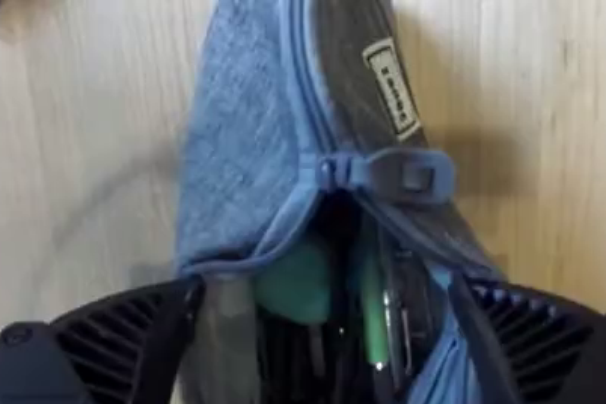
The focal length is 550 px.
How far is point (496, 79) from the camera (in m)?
0.258
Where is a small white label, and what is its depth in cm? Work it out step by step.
Position in the image: (380, 55)
Edge pixels: (375, 42), (412, 131)
Size in pixels = √((412 - 375)² + (131 - 42)²) = 96 px
True size ≈ 3.9 cm
Distance from the camera = focal length · true size / size in pixels = 550 · 3.9 / 96 = 22.3 cm
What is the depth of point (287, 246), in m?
0.205
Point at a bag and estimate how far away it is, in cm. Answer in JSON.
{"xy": [306, 149], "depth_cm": 20.1}
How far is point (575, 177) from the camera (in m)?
0.269
